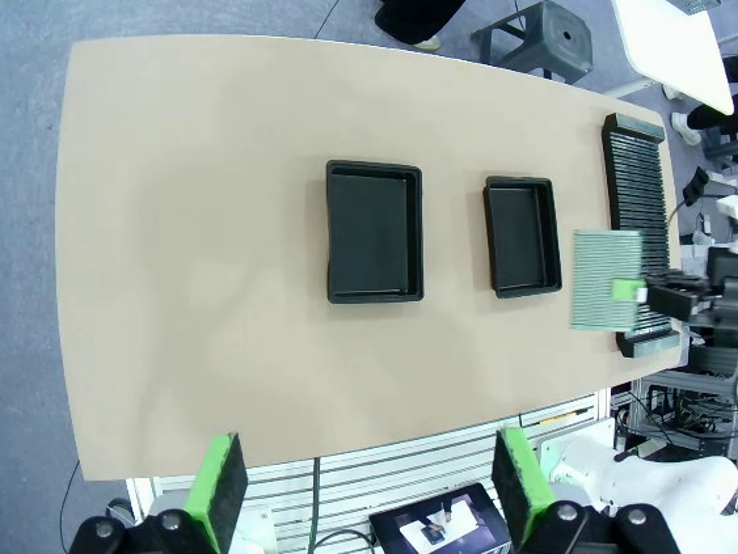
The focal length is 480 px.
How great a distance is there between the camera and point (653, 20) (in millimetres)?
977

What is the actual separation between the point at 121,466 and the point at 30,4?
5.286ft

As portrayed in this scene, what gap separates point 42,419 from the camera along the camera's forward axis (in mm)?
1192

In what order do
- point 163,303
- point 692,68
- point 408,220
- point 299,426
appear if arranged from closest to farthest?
point 163,303 < point 299,426 < point 408,220 < point 692,68

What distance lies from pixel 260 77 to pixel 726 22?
422.3 centimetres

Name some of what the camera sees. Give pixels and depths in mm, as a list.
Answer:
- board (604, 279): 496 mm

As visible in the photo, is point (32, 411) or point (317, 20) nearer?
point (32, 411)

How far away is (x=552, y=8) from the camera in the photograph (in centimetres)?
142.6

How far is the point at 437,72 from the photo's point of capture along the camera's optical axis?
2.315 feet

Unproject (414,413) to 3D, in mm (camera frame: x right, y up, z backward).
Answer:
(69, -203, -683)

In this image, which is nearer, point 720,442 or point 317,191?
point 317,191

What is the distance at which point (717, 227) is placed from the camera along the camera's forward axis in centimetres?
241.8

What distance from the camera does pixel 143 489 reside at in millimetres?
659

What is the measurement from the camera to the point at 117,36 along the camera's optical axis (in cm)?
128.1

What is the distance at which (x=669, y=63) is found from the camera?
981mm

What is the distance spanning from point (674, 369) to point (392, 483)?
68.43 inches

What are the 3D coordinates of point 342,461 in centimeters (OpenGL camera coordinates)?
(-4.6, -32.4, -78.7)

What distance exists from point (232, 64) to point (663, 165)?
0.928 metres
